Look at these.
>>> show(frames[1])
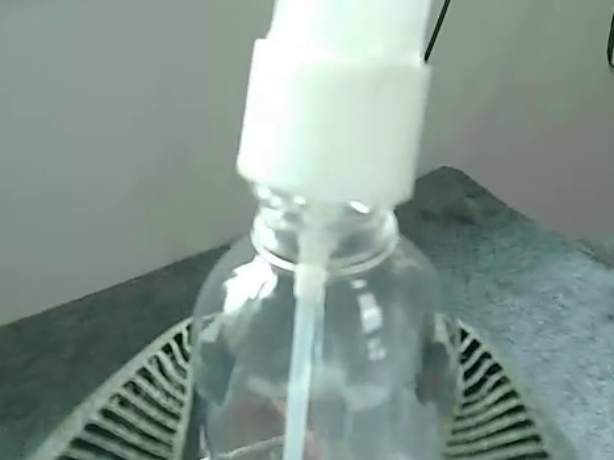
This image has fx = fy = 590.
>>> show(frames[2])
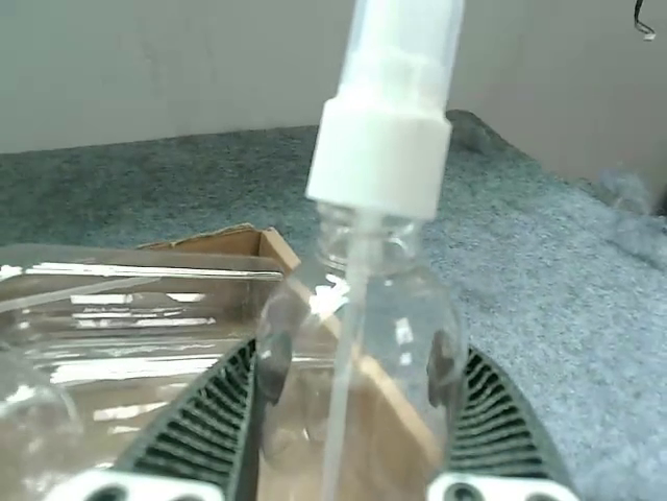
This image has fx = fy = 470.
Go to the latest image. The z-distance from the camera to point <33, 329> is 13 centimetres.
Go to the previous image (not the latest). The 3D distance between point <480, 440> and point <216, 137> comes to 35 centimetres.
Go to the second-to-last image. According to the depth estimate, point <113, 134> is 38 centimetres from the camera.
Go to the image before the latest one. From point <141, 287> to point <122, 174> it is 8 centimetres.
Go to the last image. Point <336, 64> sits 37 centimetres from the camera.
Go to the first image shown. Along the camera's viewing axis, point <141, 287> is 43 centimetres out.
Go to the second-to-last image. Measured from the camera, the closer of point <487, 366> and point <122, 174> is point <487, 366>.
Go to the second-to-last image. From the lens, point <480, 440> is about 9 centimetres away.
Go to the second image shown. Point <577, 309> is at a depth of 24 centimetres.
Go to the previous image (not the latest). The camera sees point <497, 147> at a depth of 58 centimetres.
